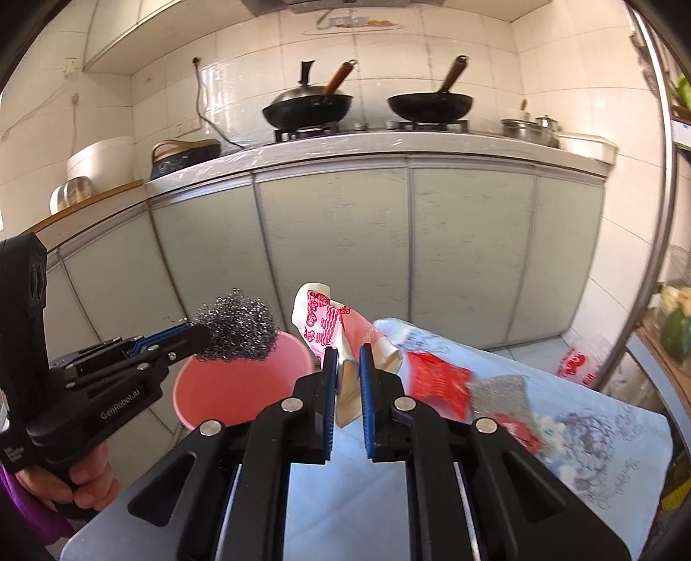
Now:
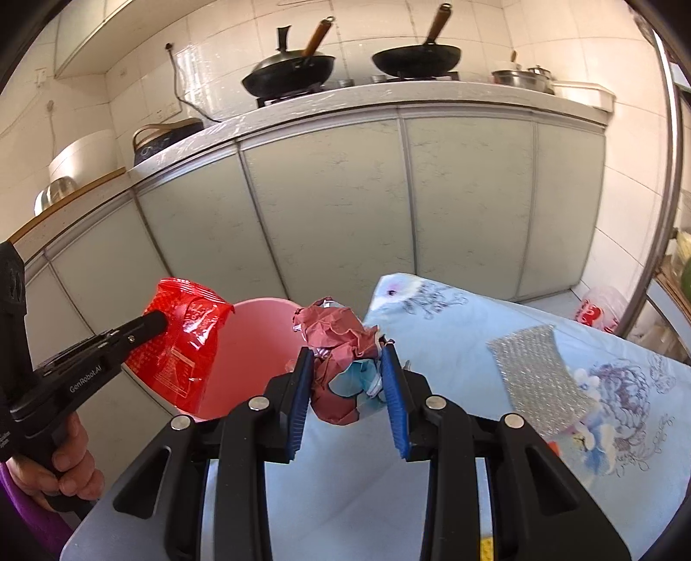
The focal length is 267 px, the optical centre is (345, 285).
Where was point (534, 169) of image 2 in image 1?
[531, 221]
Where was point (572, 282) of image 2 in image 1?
[561, 329]
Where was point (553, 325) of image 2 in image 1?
[526, 376]
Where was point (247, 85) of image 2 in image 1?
[267, 115]
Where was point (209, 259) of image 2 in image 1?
[214, 280]
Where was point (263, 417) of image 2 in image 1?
on the gripper
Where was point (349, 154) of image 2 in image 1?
[357, 198]
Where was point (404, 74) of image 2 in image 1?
[416, 119]
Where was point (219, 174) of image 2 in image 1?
[233, 201]
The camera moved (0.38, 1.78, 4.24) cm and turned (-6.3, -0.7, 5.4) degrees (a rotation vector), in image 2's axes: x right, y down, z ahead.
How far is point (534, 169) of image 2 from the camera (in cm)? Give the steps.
Match in image 1: (531, 221)
Lens distortion: too large to triangulate
Depth by eye ≈ 57.0 cm
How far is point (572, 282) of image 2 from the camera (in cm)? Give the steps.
Match in image 1: (561, 329)
Lens distortion: too large to triangulate
Depth by eye ≈ 81.7 cm
